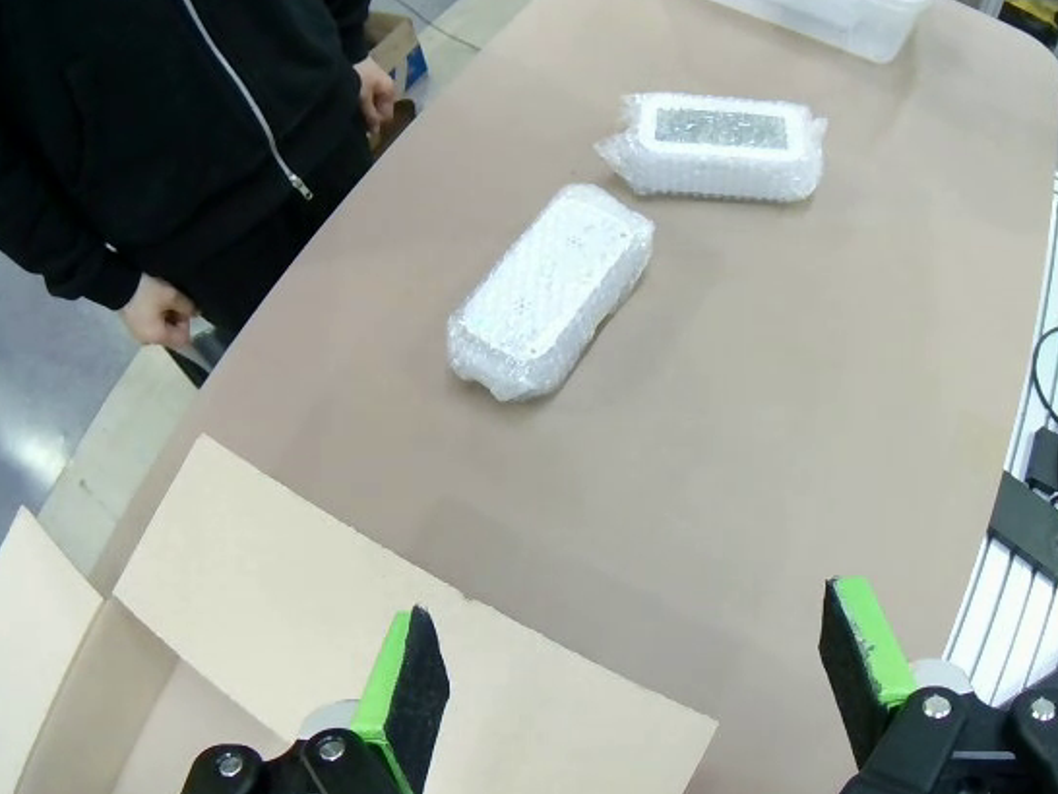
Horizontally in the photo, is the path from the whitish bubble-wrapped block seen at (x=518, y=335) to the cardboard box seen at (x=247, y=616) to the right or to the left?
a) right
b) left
b) left
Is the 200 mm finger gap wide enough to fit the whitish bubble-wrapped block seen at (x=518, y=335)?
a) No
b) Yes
b) Yes
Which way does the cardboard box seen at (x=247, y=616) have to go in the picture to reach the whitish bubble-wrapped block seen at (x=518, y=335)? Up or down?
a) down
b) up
b) up
